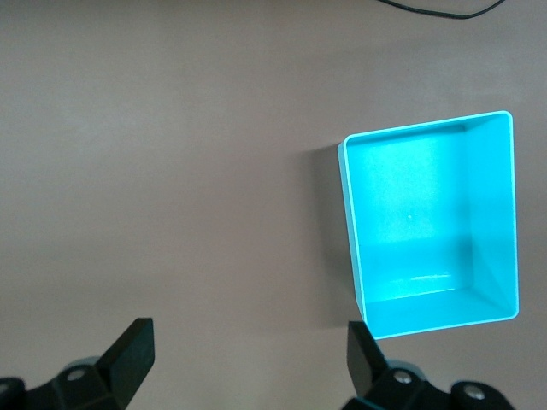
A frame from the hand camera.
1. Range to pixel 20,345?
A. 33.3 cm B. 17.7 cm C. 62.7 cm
C. 62.7 cm
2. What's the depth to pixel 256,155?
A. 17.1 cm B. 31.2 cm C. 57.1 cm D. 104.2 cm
C. 57.1 cm
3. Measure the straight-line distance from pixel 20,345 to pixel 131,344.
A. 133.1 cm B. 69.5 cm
B. 69.5 cm
